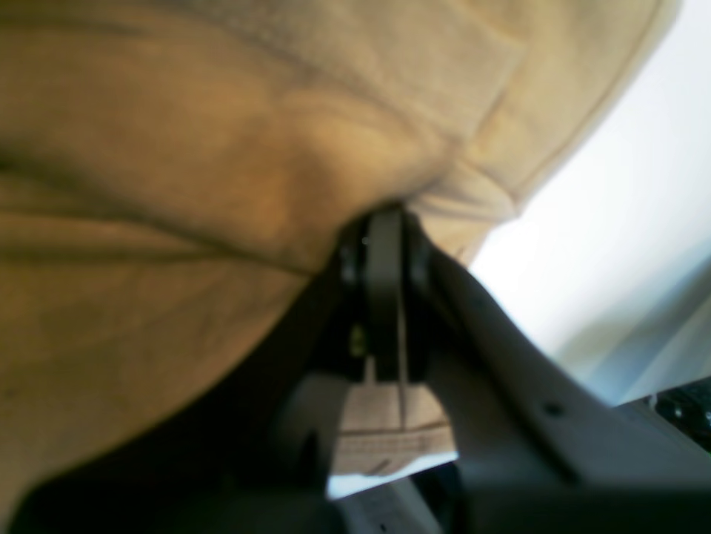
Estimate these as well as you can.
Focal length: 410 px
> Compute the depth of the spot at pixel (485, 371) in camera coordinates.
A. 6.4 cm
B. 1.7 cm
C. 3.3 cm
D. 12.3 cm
A. 6.4 cm
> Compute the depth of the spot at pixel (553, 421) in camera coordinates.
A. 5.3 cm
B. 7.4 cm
A. 5.3 cm
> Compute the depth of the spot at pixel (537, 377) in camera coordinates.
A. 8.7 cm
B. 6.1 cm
B. 6.1 cm
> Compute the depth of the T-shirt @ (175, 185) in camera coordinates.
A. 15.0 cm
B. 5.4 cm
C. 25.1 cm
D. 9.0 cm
D. 9.0 cm
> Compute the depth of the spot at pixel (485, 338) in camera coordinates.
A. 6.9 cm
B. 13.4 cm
A. 6.9 cm
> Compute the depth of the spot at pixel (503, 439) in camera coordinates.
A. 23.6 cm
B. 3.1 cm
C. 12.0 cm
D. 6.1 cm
D. 6.1 cm
